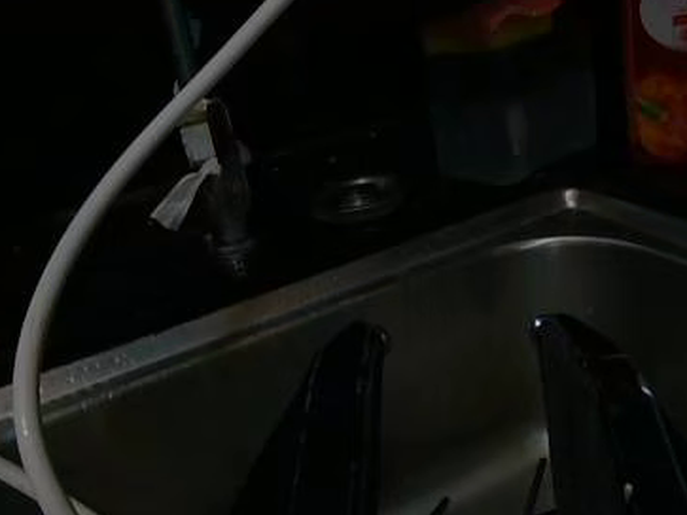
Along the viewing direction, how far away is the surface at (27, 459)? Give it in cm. 33.7 centimetres.
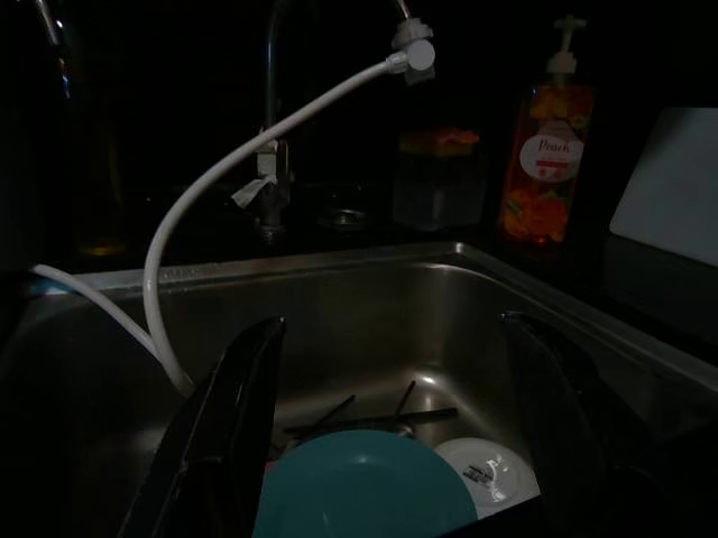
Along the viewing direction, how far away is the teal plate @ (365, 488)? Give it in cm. 45.8 centimetres.
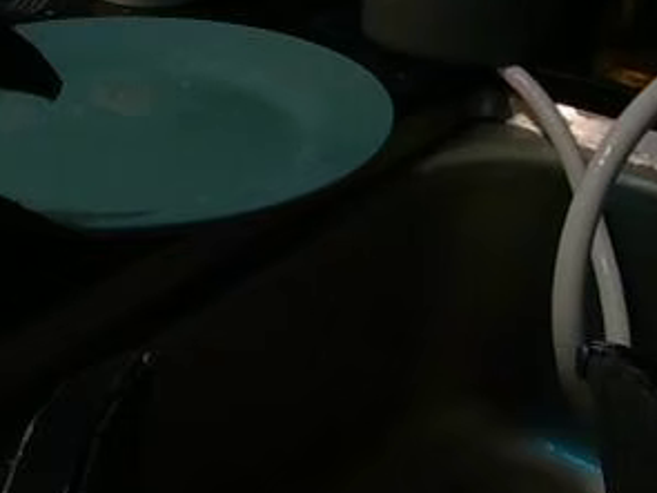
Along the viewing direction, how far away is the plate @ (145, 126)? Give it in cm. 39.8 centimetres.
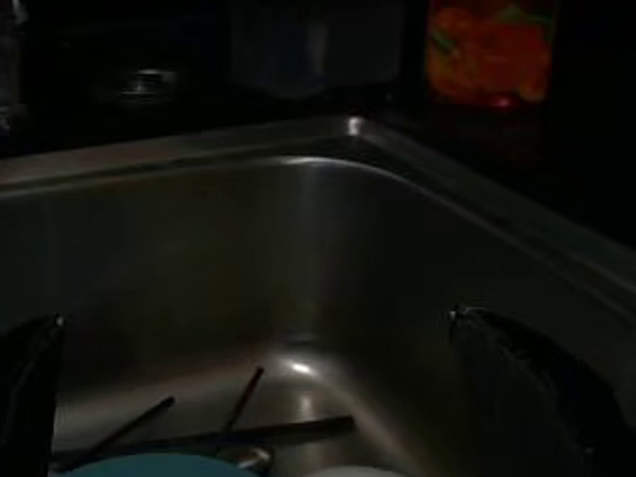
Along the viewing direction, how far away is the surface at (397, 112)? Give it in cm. 62.5 centimetres.
